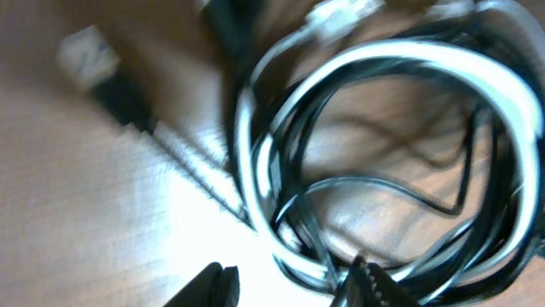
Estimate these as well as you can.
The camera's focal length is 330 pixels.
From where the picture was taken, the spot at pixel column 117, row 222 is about 0.145 m away.
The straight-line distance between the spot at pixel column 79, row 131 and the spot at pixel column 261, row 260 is 0.100 m.
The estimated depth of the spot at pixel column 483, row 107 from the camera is 0.164 m.
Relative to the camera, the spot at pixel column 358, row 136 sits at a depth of 0.156 m.
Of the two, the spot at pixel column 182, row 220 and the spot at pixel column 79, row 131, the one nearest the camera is the spot at pixel column 79, row 131.
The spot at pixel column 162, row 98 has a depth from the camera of 0.131 m.
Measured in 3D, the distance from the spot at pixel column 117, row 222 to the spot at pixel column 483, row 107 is 0.184 m.
